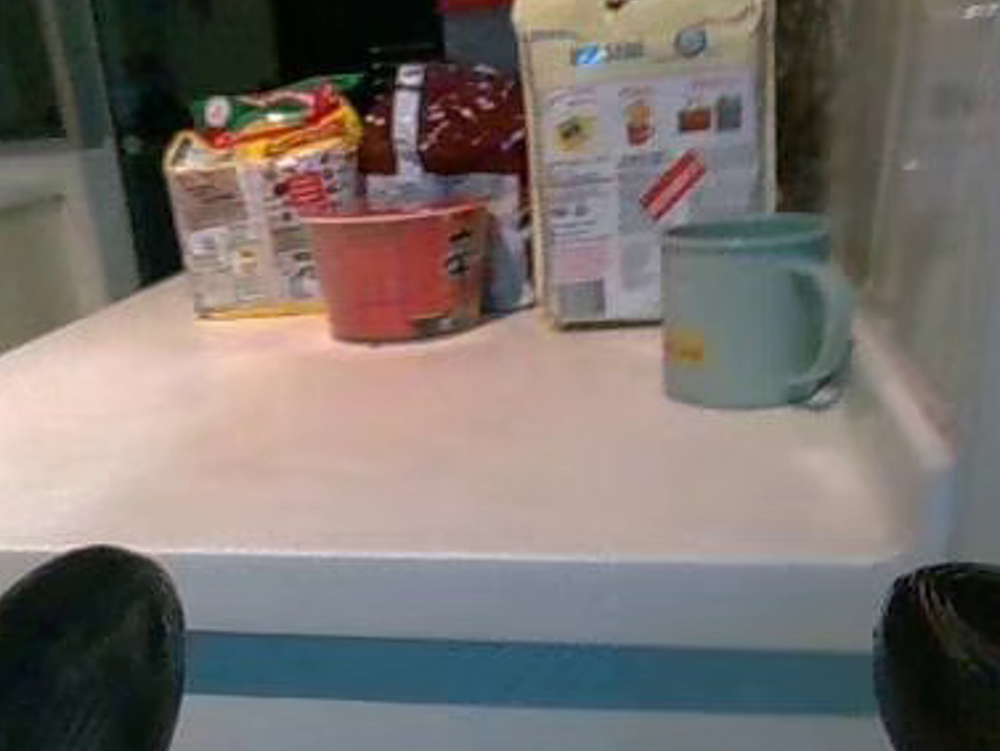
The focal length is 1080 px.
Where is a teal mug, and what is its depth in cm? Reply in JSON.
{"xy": [757, 306], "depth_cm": 49.8}
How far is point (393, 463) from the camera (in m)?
0.494
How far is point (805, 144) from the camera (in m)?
0.681
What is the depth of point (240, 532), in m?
0.429
